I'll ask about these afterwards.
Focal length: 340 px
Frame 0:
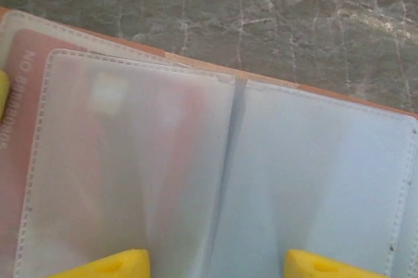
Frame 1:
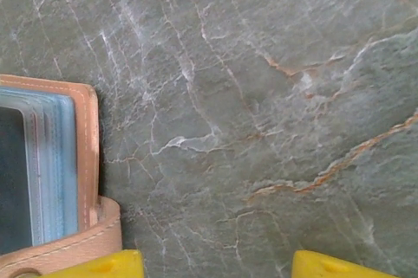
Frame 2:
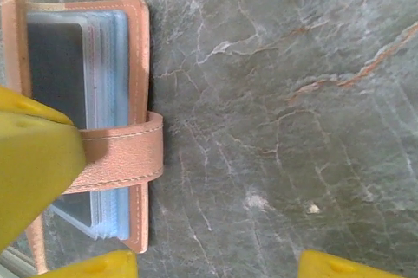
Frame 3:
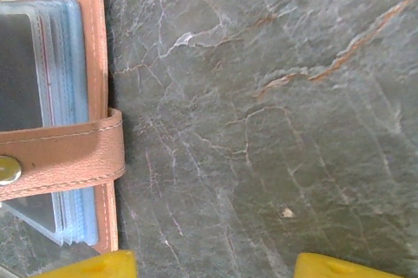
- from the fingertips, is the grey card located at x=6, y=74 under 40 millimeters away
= nope
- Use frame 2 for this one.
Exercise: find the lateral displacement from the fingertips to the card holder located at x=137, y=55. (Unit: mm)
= 30 to the left
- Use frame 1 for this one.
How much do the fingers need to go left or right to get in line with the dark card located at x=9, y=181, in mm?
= 68 to the left
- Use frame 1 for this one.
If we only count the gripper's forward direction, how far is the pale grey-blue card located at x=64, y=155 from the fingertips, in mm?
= 37
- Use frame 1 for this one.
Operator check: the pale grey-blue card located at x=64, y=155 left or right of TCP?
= left
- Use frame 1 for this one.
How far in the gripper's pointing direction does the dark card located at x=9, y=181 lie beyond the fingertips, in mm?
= 24
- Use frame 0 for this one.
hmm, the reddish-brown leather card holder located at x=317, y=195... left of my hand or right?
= right
